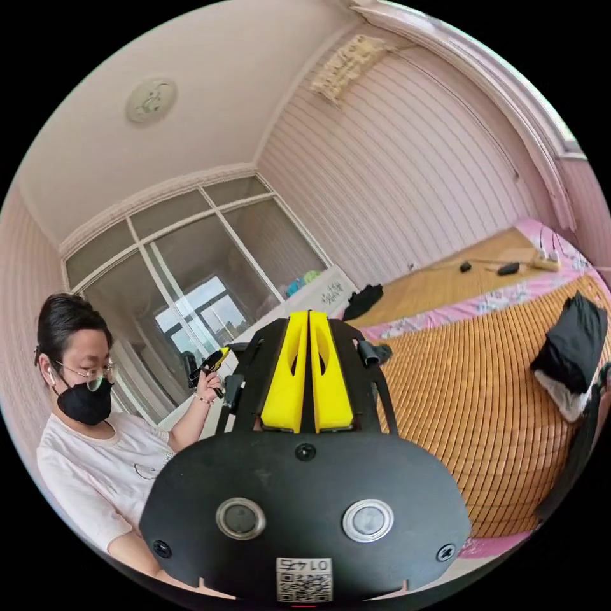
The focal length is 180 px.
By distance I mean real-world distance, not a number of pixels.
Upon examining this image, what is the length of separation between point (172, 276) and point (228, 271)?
559 mm

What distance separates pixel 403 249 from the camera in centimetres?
149.0

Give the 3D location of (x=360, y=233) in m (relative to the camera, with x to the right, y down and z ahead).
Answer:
(0.551, -0.800, 1.694)

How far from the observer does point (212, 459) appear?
3.8 cm

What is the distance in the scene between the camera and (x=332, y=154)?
4.384ft

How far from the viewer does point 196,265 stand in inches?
59.70

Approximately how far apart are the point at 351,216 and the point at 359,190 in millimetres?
282

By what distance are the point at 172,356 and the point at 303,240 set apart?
6.372 feet

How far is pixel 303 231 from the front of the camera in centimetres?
209.6

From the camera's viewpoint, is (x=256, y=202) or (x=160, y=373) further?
(x=256, y=202)

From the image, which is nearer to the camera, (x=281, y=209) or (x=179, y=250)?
(x=179, y=250)

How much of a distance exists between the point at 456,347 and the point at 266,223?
2189 mm

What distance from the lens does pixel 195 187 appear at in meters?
1.584

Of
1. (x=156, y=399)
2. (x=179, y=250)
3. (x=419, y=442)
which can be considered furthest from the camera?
(x=179, y=250)

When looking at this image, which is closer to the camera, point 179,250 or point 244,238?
point 179,250

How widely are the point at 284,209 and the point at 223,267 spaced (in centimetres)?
112.0

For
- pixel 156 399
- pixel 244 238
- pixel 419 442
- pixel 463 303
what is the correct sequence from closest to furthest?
1. pixel 419 442
2. pixel 463 303
3. pixel 156 399
4. pixel 244 238

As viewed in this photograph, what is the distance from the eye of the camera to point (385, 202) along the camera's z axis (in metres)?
1.343

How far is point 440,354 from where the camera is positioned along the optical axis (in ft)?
1.843

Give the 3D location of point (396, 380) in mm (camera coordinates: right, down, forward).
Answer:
(355, 274, 624)

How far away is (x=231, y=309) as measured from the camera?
1.598 metres

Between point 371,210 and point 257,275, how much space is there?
129.9 centimetres

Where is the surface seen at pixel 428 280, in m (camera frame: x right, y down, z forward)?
(0.901, -0.227, 1.140)
